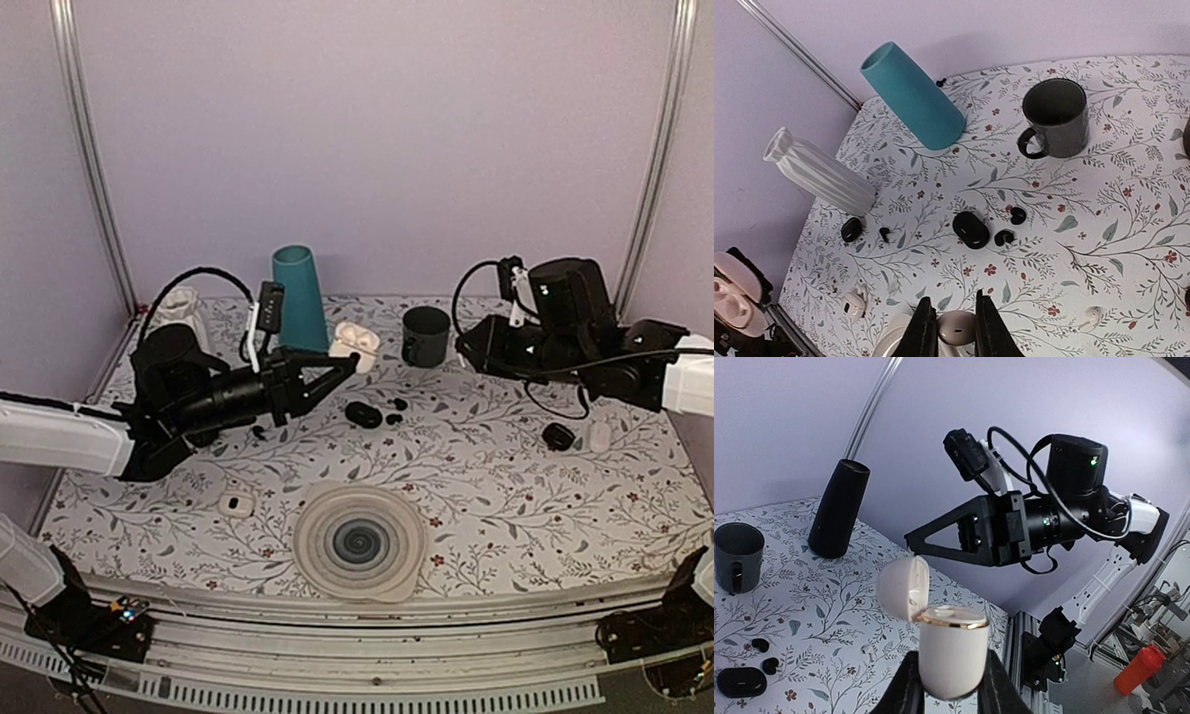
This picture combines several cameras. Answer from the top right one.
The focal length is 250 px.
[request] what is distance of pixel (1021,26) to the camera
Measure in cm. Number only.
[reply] 42.8
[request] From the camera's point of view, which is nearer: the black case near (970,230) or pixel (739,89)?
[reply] black case near (970,230)
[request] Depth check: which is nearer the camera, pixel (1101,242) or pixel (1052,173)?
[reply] pixel (1101,242)
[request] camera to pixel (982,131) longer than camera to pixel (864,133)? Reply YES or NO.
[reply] NO
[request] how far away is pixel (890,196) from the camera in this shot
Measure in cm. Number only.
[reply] 50.6
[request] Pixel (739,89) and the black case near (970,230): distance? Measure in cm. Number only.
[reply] 71.1
